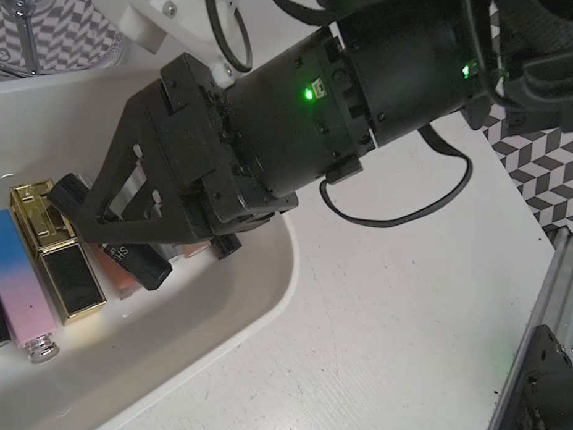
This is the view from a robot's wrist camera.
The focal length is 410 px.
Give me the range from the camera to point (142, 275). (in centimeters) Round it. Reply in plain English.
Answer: Depth: 25 cm.
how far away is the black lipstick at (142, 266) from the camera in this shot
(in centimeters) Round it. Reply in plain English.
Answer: 24 cm.
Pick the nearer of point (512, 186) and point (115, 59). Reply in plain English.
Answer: point (115, 59)
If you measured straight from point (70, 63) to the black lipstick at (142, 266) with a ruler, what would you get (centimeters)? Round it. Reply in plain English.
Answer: Straight line: 15 cm.
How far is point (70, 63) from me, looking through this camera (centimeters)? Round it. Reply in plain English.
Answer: About 29 cm from the camera.
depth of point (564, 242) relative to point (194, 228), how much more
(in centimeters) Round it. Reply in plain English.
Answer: Roughly 48 cm.
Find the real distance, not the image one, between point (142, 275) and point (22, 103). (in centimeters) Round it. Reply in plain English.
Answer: It's about 11 cm.
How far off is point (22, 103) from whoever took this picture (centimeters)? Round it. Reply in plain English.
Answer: 22 cm or so.
